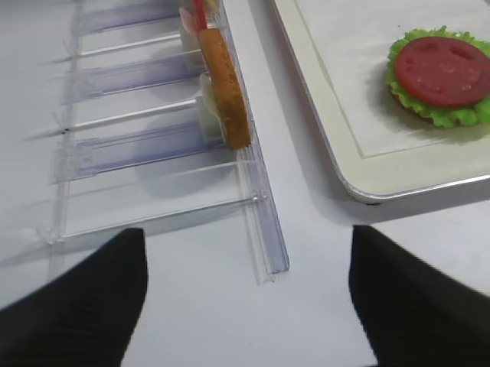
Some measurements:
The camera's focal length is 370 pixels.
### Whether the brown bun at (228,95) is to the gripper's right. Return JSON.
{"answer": false}

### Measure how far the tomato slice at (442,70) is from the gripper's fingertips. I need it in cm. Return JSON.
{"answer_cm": 29.6}

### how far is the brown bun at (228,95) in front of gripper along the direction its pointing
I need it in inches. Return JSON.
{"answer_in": 6.3}

